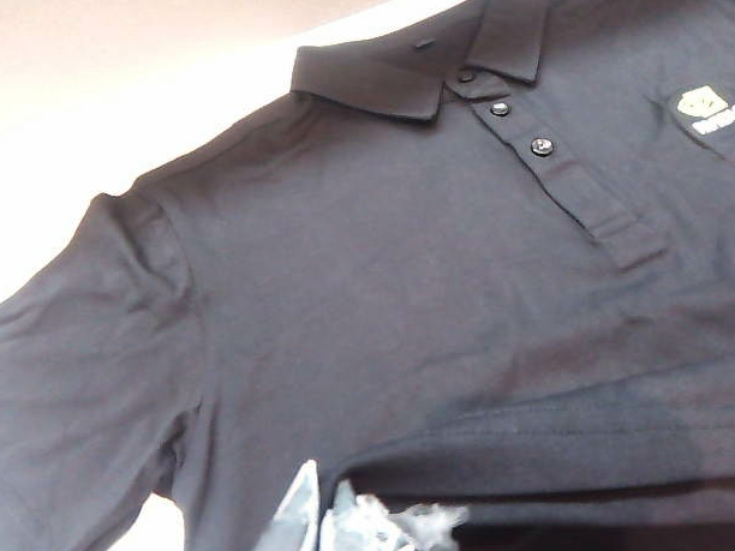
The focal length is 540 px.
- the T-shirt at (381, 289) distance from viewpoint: 285mm
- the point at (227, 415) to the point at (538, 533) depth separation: 46mm
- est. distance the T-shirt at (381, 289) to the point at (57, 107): 294mm
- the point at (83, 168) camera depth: 387mm
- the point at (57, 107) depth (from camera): 405mm
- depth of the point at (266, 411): 256mm
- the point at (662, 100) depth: 327mm
